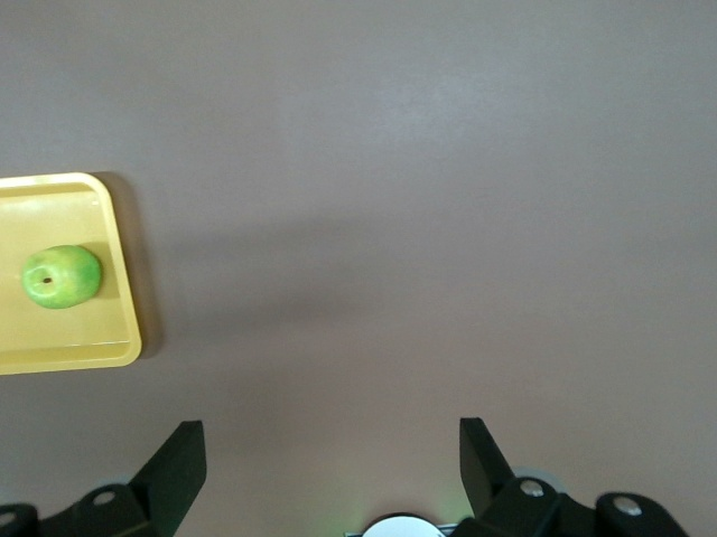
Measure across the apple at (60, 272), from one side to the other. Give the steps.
Real size ≈ 7.7 cm
Edges: (58, 246), (65, 308)
Size in pixels = √((65 − 58)² + (308 − 246)²) = 62 px
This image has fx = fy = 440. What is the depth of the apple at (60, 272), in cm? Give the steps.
Depth = focal length × real size / size in pixels = 440 × 7.7 / 62 = 54.6 cm
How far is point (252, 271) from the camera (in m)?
0.587
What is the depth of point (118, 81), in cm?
52.6
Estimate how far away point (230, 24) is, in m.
0.510
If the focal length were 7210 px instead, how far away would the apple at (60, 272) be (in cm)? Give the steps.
Depth = focal length × real size / size in pixels = 7210 × 7.7 / 62 = 895.4 cm
